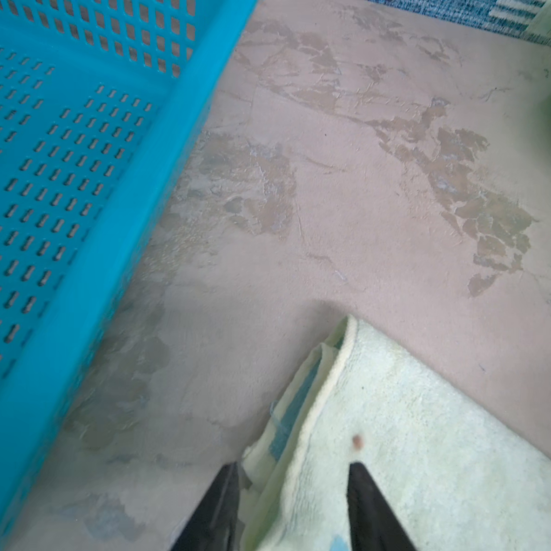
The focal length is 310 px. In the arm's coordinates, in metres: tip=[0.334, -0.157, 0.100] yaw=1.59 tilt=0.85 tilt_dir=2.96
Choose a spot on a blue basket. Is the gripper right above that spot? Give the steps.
Blue basket: pixel (34, 111)
Where the gripper would land: (256, 426)
Offset right in the image ≈ -0.158 m
Offset up in the image ≈ 0.183 m
Image right, in the arm's axes = (cos(yaw), sin(yaw)) = (cos(1.59), sin(1.59)) = (-0.019, 1.000)
Image up, in the arm's axes = (-sin(yaw), cos(yaw)) = (-1.000, -0.019)
Move = offset right · image right + offset up · image up = -0.158 · (-0.019, 1.000) + 0.183 · (-1.000, -0.019) = (-0.180, -0.161) m
Goal = tip + move = (0.334, -0.157) + (-0.180, -0.161) = (0.154, -0.318) m
Length of the move = √((-0.180)² + (-0.161)²) = 0.241 m
Lined up (within 0.02 m)? 0.241 ≥ 0.02, so no
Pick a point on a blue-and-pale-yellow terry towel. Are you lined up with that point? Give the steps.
Blue-and-pale-yellow terry towel: pixel (478, 495)
Where the gripper would land: (256, 426)
Offset right in the image ≈ 0.132 m
Offset up in the image ≈ -0.038 m
Image right, in the arm's axes = (cos(yaw), sin(yaw)) = (cos(1.59), sin(1.59)) = (-0.019, 1.000)
Image up, in the arm's axes = (-sin(yaw), cos(yaw)) = (-1.000, -0.019)
Move = offset right · image right + offset up · image up = 0.132 · (-0.019, 1.000) + (-0.038) · (-1.000, -0.019) = (0.035, 0.133) m
Goal = tip + move = (0.334, -0.157) + (0.035, 0.133) = (0.369, -0.024) m
Length of the move = √(0.035² + 0.133²) = 0.138 m
Lined up (within 0.02 m)? 0.138 ≥ 0.02, so no
